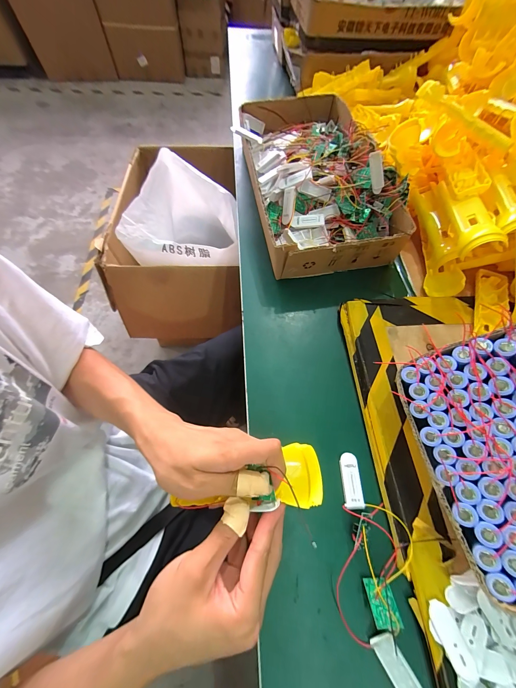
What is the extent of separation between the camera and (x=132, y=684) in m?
0.181

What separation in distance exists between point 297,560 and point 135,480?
0.264 m

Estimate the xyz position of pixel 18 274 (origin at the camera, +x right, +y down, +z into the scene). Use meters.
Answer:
(-0.250, -0.073, 0.269)

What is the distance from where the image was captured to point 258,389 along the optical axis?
0.355 metres

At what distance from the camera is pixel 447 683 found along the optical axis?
22.6 centimetres

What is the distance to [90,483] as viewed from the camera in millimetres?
350

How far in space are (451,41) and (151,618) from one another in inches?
43.38

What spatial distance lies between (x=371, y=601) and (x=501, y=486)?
0.537 ft

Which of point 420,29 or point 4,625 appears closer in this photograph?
point 4,625

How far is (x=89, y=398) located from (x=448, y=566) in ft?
1.442

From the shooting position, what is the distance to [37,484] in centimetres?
29.3

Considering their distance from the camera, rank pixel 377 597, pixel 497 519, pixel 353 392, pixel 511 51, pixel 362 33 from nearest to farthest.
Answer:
1. pixel 497 519
2. pixel 377 597
3. pixel 353 392
4. pixel 511 51
5. pixel 362 33

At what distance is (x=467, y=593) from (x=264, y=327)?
14.02 inches

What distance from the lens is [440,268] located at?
0.422 metres

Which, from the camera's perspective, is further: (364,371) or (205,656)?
(364,371)

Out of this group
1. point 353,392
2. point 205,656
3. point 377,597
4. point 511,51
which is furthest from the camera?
point 511,51

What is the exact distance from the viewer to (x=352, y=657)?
24.0cm

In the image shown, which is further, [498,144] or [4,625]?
[498,144]

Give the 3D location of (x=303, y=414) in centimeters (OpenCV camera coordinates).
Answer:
(6.0, 9.4, 34.3)

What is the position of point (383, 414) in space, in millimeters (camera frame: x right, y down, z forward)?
(160, 90, 327)

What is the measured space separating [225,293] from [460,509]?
679 mm

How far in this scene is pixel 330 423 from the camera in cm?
33.5

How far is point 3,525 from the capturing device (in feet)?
0.840
